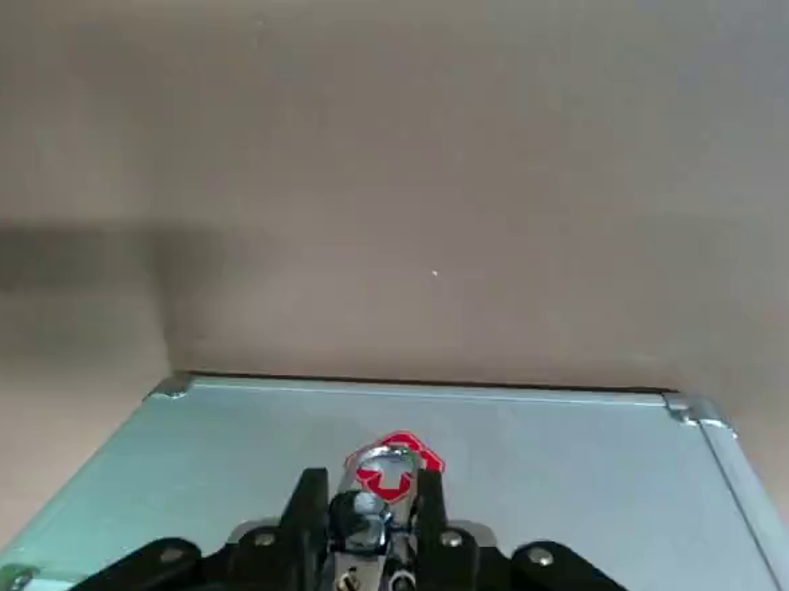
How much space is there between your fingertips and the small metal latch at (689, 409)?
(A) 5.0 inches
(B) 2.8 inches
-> (A)
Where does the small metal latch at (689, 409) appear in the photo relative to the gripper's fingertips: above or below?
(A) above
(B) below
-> (A)
